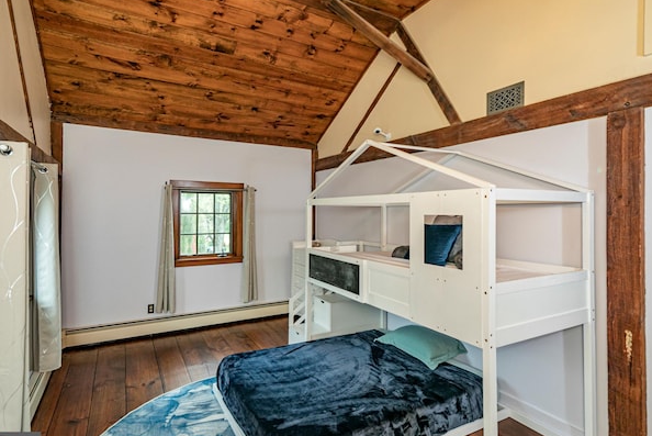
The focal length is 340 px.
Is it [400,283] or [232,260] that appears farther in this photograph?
[232,260]

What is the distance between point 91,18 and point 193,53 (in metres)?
0.86

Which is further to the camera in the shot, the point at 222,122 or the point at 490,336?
the point at 222,122

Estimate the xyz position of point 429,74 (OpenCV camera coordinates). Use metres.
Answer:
(0.97, -1.35, 3.29)

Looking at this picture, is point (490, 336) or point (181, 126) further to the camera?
point (181, 126)

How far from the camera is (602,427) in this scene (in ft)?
7.01

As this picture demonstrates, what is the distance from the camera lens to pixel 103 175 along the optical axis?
13.1 feet

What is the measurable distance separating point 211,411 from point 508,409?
7.36ft

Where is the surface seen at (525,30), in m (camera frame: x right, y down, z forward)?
(1.44, -1.35, 2.55)

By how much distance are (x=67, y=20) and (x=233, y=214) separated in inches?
108

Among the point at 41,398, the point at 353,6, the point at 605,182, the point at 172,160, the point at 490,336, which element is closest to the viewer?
the point at 490,336

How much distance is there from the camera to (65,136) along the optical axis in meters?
3.78

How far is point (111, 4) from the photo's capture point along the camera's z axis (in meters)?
2.87

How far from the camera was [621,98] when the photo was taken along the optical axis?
206 cm

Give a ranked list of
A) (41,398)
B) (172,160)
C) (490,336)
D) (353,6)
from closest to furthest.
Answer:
(490,336), (41,398), (353,6), (172,160)

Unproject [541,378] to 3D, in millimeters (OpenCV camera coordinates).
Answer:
(1525, 1137, 2473)

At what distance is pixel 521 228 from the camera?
2.59 metres

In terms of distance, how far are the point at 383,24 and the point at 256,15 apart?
1.29m

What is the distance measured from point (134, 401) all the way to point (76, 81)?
313 centimetres

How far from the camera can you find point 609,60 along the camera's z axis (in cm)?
213

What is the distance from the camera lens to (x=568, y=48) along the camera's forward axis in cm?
232

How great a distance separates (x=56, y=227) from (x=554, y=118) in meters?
3.78

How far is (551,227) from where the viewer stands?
7.93ft
